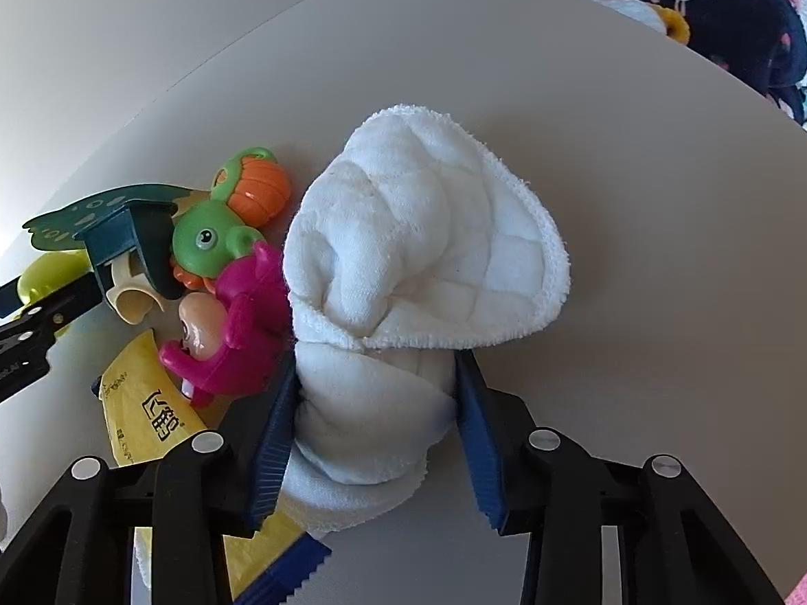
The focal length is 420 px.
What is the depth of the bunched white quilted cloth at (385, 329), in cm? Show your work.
Physical size ≈ 5.5 cm
Opposite edges: (283, 247), (454, 386)
Apparent size = √((454 − 283)² + (386 − 247)²) = 220 px
Distance from the camera = focal length × physical size ÷ apparent size = 420 × 5.5 ÷ 220 = 10.5 cm
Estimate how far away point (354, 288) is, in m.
0.092
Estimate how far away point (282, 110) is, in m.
0.242
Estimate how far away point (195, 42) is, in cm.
30.2
